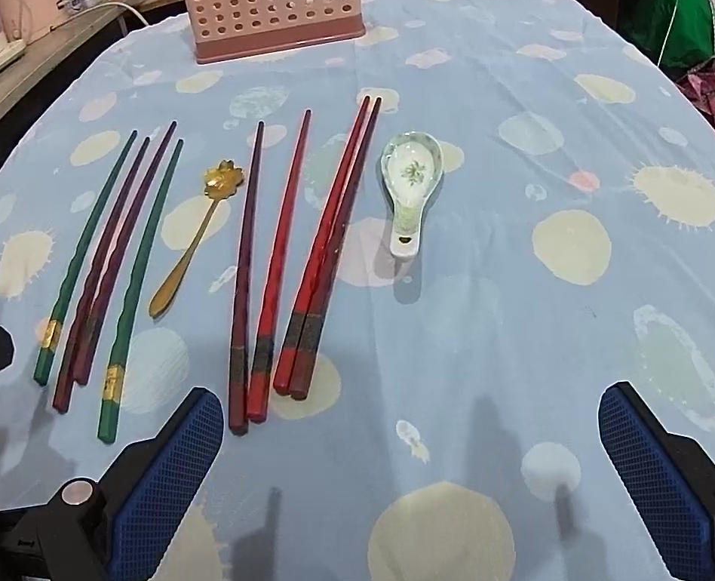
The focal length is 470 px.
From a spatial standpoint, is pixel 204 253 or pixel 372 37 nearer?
pixel 204 253

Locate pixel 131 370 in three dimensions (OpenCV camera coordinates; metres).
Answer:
(-0.114, 0.041, 0.213)

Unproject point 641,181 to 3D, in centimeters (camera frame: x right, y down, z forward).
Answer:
(17.8, -6.8, 25.0)

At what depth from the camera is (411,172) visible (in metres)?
0.28

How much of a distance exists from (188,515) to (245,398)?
5.7 cm

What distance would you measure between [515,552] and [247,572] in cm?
9.8

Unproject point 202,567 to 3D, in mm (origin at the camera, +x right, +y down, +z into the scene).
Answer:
(-63, 107, 152)

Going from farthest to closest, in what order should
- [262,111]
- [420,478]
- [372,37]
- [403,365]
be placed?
[372,37]
[262,111]
[403,365]
[420,478]

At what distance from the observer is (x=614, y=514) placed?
142mm

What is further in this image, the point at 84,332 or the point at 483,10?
the point at 483,10

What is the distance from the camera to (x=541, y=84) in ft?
1.08

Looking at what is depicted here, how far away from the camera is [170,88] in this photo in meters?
0.40

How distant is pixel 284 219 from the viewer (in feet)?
0.86

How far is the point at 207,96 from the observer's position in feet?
1.24

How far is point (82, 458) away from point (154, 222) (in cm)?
15.4

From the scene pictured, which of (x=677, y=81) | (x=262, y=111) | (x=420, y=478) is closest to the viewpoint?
(x=420, y=478)

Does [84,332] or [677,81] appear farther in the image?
[677,81]

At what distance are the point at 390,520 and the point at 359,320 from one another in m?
0.09

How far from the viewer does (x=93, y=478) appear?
0.584 feet

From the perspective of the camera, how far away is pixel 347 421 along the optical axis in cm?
18.5

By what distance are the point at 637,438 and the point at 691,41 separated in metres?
1.04

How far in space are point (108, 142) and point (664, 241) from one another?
1.423ft

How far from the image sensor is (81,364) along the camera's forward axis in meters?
0.21
